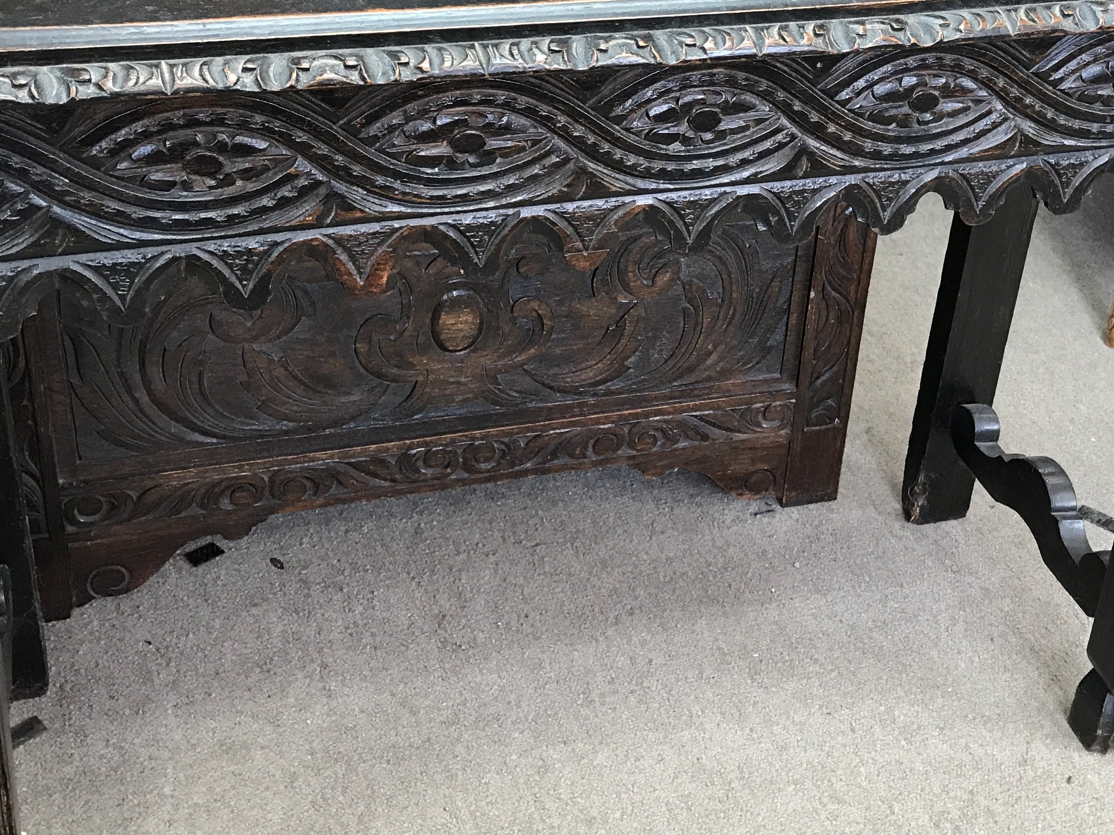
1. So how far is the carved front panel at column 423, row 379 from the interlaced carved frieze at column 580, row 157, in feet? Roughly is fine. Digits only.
2
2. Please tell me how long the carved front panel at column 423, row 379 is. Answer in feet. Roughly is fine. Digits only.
3
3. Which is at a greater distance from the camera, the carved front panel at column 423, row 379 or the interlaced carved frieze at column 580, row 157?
carved front panel
